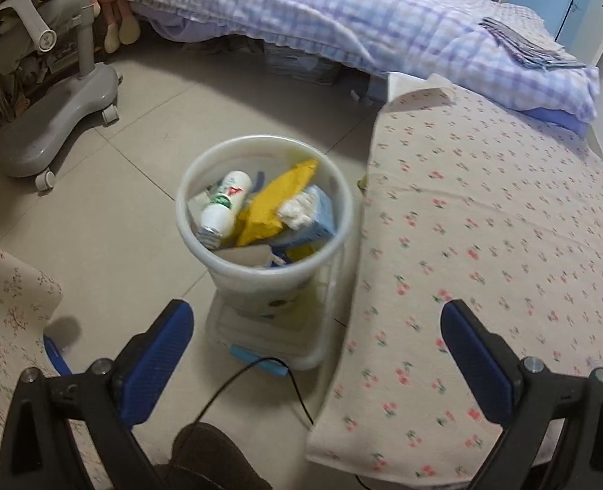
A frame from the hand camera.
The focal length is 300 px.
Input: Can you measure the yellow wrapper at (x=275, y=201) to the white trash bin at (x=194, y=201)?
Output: Estimated: 9.1 cm.
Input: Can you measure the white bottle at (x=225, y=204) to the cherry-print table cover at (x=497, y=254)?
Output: Estimated: 29.9 cm.
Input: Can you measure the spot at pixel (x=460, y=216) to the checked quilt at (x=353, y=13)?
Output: Estimated: 55.3 cm.
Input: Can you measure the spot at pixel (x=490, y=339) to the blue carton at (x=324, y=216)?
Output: Estimated: 23.8 cm.
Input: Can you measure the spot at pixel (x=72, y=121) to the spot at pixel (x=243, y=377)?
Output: Estimated: 91.2 cm.
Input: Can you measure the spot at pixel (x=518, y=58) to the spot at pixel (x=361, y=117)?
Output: Estimated: 56.0 cm.
